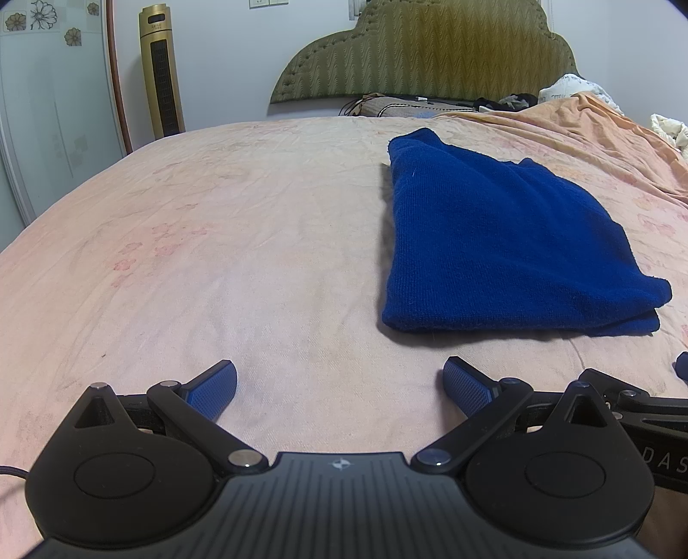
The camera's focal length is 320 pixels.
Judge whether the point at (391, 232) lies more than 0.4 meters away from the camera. no
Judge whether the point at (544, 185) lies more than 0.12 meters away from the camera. yes
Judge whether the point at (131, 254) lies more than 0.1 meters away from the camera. yes
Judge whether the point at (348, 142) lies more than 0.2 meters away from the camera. yes
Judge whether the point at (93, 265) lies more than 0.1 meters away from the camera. yes
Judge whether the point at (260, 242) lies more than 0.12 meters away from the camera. yes
